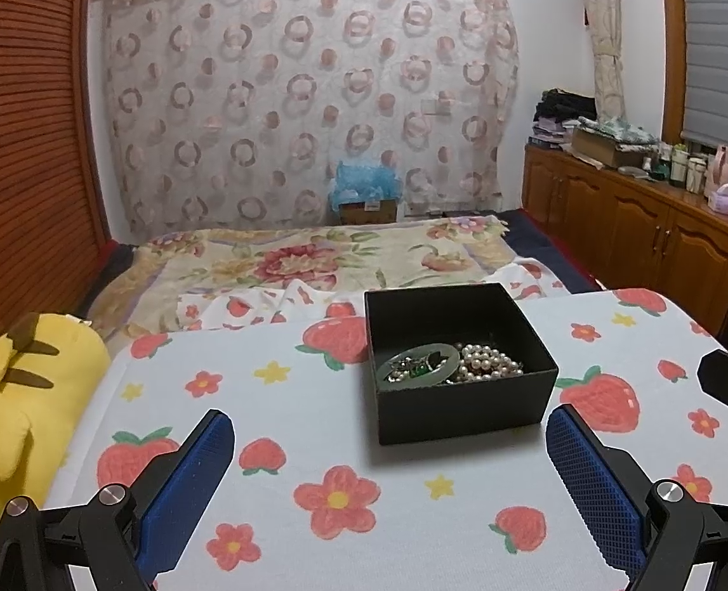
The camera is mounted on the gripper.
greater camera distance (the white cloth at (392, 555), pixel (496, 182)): Pixel (496, 182).
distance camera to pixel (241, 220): 2.1 metres.
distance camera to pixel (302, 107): 1.9 metres.
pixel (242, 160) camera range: 1.9 metres.
